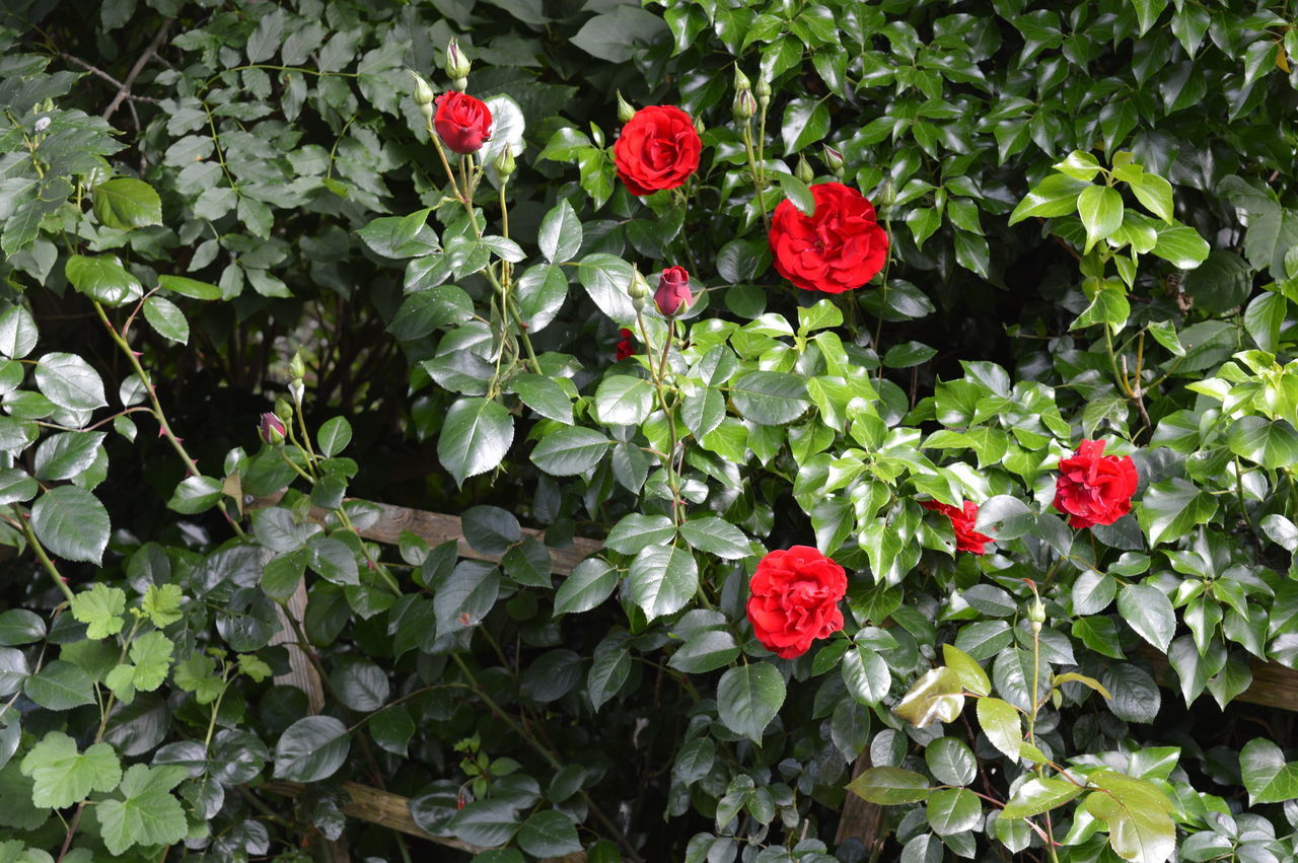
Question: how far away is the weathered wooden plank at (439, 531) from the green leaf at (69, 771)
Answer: Looks like 0.3 m.

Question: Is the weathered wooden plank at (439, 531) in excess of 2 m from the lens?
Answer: no

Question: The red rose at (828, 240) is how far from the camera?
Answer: Roughly 1.2 m.

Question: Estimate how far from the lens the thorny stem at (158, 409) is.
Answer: Its depth is about 1.2 m.

